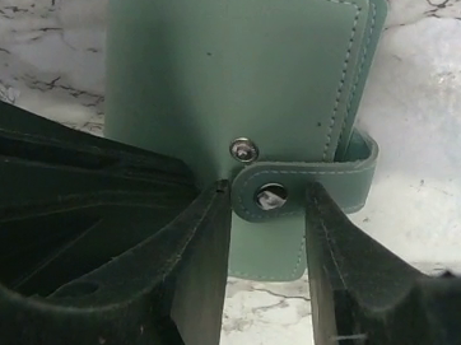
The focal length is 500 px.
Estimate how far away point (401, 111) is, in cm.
15.5
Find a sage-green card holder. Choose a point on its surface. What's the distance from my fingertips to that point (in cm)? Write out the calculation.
Where the fingertips would meet: at (267, 195), depth ≈ 14.9 cm
Sage-green card holder: at (238, 59), depth ≈ 13.3 cm
Forward = object depth − fingertip depth = 13.3 − 14.9 = -1.6 cm
Right of the fingertips ≈ -0.7 cm
Down from the fingertips ≈ -3.8 cm
Straight-line distance = √(forward² + right² + down²) = √((-1.6)² + (-0.7)² + (-3.8)²) = 4.2 cm
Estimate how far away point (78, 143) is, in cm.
12.2
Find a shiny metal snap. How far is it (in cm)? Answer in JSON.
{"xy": [273, 195], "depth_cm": 15.0}
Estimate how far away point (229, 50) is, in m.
0.132
